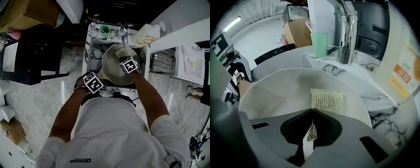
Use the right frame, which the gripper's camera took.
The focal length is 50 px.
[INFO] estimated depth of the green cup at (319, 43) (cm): 14.6
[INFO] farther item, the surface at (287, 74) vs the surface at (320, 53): surface at (320, 53)
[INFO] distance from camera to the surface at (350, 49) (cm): 9.5
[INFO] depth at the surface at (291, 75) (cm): 14.6
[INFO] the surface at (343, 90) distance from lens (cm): 12.7
